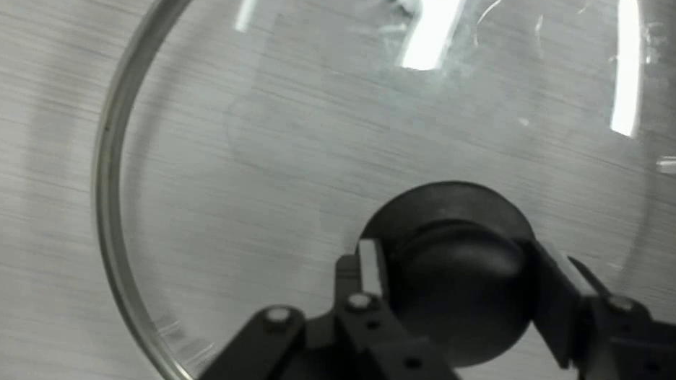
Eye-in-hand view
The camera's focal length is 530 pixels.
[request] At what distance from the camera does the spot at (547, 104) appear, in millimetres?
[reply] 235 millimetres
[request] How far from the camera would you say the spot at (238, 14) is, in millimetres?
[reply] 217 millimetres
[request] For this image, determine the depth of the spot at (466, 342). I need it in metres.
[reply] 0.153 metres
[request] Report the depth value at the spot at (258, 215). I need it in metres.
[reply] 0.245 metres
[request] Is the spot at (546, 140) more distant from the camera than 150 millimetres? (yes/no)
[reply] Yes
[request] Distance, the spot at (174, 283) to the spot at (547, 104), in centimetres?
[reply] 19.1 centimetres
